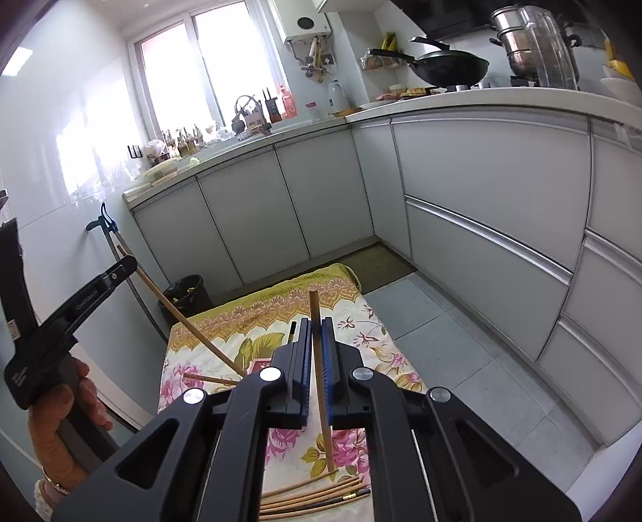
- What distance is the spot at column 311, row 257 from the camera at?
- It's 1375 millimeters away.
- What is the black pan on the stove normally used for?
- Cooking food
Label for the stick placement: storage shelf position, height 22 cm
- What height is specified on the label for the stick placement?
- 22 cm
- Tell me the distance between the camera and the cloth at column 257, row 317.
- About 676 millimeters from the camera.
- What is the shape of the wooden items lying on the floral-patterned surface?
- They are long, thin and straight, like sticks.
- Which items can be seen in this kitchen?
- The view includes a floral-covered table, wooden sticks, grey cabinets, a black bin, a window and cookware on the counter.
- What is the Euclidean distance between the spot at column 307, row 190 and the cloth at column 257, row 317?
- Around 754 millimeters, point to point.
